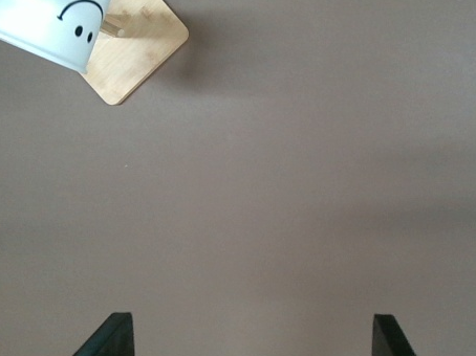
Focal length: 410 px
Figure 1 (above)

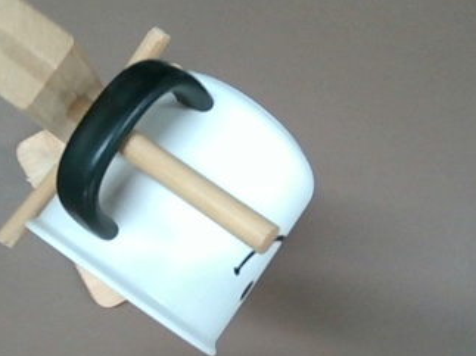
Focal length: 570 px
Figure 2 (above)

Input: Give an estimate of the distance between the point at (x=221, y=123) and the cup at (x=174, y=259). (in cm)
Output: 5.3 cm.
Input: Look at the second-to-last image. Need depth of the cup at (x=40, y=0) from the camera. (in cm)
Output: 32.2 cm.
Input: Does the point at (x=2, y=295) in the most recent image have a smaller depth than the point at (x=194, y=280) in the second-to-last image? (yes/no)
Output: Yes.
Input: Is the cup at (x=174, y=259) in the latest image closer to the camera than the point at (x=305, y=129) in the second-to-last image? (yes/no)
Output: Yes.
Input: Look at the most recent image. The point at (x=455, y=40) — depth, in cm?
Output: 52.7 cm.
